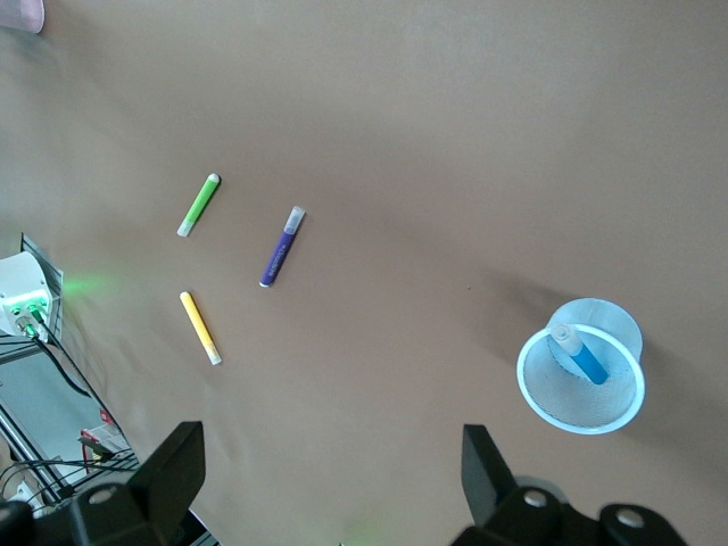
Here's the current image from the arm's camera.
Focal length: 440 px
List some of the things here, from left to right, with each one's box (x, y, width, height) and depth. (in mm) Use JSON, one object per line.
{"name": "green marker", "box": [177, 173, 44, 64], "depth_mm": 637}
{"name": "yellow marker", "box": [180, 291, 42, 74], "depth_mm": 734}
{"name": "purple marker", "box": [259, 206, 46, 82], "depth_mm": 587}

